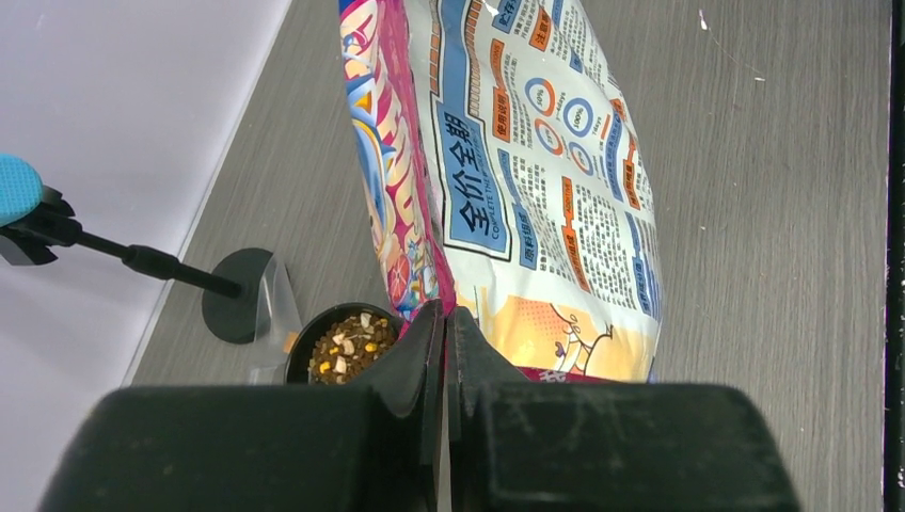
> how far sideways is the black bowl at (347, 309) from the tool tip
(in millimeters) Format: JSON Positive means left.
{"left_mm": 94}
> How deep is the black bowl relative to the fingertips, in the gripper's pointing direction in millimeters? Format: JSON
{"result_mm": 157}
